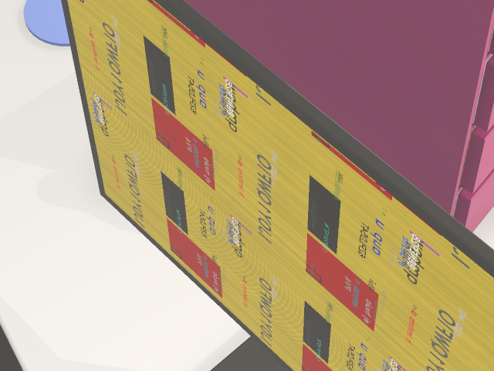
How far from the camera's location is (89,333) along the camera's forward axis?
1.06 metres

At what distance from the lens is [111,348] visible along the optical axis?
1049 mm

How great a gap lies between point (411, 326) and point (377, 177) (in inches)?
4.60

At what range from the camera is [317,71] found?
1028mm

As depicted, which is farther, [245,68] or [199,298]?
[199,298]

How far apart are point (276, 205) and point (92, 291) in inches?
13.71

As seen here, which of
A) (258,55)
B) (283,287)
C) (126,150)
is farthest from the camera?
(258,55)

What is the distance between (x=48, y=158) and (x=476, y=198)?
1.281 ft

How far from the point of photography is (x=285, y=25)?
101.1 centimetres

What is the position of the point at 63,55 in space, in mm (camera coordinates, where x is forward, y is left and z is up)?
(1229, 178, 126)

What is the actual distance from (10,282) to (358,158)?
1.672ft

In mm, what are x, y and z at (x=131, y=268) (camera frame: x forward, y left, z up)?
(1093, 99, -71)

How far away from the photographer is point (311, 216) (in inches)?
29.39

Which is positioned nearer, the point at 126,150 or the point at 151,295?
the point at 126,150

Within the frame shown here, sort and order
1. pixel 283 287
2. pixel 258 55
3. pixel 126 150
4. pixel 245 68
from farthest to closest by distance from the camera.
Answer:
1. pixel 258 55
2. pixel 126 150
3. pixel 283 287
4. pixel 245 68

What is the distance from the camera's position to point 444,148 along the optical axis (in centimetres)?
98.6

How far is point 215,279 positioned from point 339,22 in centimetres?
21.5

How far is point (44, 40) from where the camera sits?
1237 mm

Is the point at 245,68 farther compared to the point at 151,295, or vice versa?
the point at 151,295

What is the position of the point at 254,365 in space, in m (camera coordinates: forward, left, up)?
(1.027, -0.006, -0.146)

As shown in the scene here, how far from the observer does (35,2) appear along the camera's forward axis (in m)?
1.26

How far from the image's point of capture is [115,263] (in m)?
1.10

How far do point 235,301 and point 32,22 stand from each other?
1.457ft
